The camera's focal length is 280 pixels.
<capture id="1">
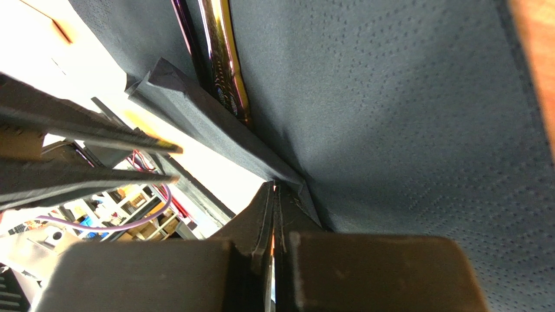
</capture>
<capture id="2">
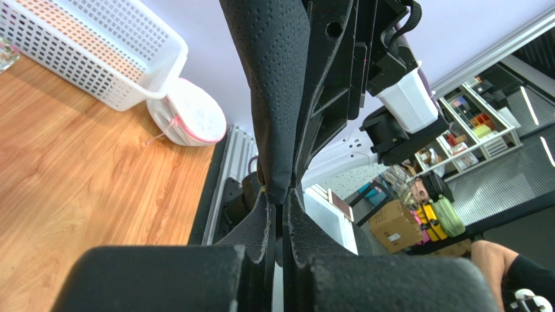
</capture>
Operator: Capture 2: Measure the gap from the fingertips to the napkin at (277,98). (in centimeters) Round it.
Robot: 6
